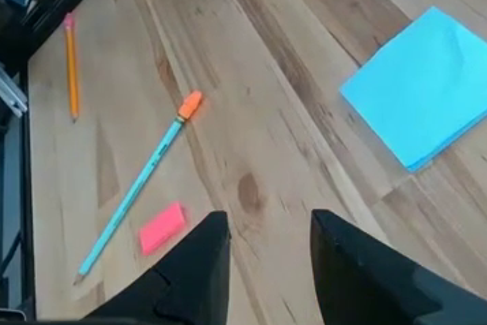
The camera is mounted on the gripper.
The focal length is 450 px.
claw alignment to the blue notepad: right: 4 inches / up: 0 inches
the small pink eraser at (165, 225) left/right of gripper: left
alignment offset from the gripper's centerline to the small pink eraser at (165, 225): left: 2 inches / down: 5 inches
